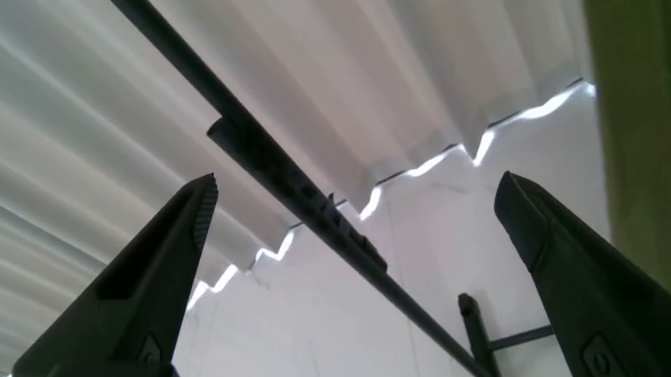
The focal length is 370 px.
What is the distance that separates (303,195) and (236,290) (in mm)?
1158

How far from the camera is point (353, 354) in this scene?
3.077ft

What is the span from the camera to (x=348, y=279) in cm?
112.8

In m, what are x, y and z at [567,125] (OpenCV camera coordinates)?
(0.645, -0.176, 1.044)

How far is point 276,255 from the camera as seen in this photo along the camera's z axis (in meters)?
1.43

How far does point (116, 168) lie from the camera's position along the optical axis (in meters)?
1.17

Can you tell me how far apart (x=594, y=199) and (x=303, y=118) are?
30.82 inches

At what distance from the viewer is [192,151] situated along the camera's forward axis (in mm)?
1170

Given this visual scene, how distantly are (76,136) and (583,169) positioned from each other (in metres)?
1.41

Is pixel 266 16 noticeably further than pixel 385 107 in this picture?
No

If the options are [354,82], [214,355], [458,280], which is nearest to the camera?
[458,280]

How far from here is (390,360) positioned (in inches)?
34.24

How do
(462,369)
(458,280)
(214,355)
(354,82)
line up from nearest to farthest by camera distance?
1. (462,369)
2. (458,280)
3. (354,82)
4. (214,355)

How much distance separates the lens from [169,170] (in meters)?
1.19

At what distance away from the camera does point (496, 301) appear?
0.83 metres

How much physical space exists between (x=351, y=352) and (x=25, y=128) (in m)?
1.13

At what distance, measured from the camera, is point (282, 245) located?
56.47 inches

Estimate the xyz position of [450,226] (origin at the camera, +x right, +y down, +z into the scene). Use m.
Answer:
(0.322, 0.108, 1.044)

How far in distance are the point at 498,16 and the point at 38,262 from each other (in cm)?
174.1

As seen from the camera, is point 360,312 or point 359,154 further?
point 359,154

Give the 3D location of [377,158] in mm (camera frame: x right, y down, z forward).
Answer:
(142, -101, 1259)

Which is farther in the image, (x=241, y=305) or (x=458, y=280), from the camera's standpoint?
(x=241, y=305)

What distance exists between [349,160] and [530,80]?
0.58 metres
